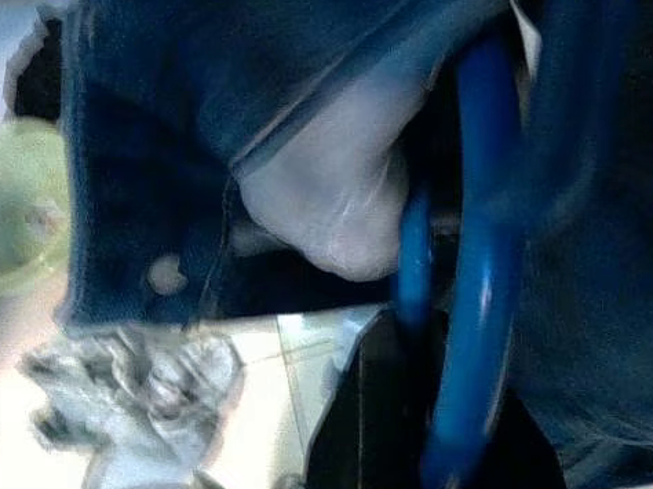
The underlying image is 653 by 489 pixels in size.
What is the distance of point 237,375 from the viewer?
0.821 meters

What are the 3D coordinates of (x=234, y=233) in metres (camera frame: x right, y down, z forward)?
(-0.018, -0.002, 0.113)

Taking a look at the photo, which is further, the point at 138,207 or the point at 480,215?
the point at 138,207

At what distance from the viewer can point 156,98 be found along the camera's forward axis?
8.6cm

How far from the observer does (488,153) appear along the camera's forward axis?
6.3 centimetres

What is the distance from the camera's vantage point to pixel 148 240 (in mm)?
103

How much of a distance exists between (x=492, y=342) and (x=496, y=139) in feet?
0.075

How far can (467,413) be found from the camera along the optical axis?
6.4cm

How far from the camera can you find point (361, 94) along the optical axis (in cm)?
7.0

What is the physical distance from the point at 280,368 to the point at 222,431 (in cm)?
12.3

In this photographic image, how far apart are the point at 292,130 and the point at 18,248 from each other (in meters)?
1.064

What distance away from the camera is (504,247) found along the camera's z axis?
0.060 metres

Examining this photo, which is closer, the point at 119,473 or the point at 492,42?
the point at 492,42

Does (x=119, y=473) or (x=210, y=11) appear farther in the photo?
(x=119, y=473)

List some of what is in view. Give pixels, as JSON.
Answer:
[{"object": "blue plastic hanger", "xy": [485, 233]}]

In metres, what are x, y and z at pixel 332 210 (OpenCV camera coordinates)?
(0.001, -0.005, 0.082)

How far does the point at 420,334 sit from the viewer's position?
8.3 cm
